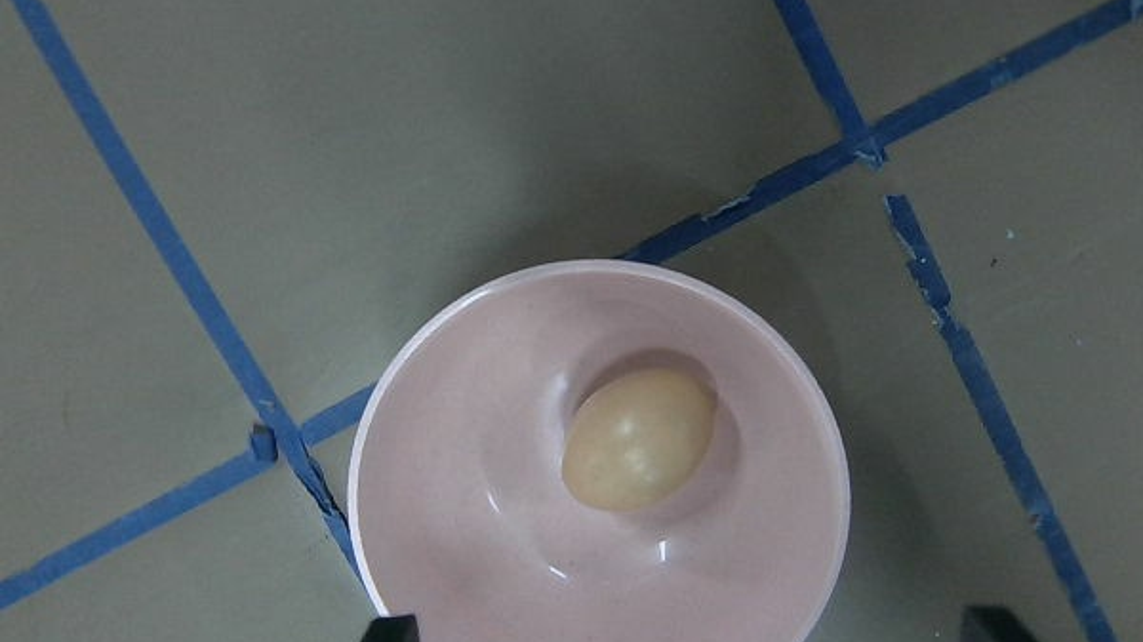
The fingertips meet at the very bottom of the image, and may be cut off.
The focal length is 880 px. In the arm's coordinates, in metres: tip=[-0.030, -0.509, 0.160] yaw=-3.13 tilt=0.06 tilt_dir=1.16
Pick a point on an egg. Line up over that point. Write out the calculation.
Egg: at (641, 431)
Where the gripper would land: (662, 432)
Error right in the image: about -0.007 m
Error up in the image: about 0.000 m
Image right, in the arm's axes = (cos(yaw), sin(yaw)) = (cos(-3.13), sin(-3.13)) = (-1.000, -0.012)
Image up, in the arm's axes = (-sin(yaw), cos(yaw)) = (0.012, -1.000)
Move = error right * image right + error up * image up = -0.007 * (-1.000, -0.012) + 0.000 * (0.012, -1.000) = (0.007, 0.000) m
Target = tip + move = (-0.030, -0.509) + (0.007, 0.000) = (-0.023, -0.509) m
Distance to move = sqrt(0.007^2 + 0.000^2) = 0.007 m
Already lined up (within 0.02 m)? 0.007 < 0.02, so yes
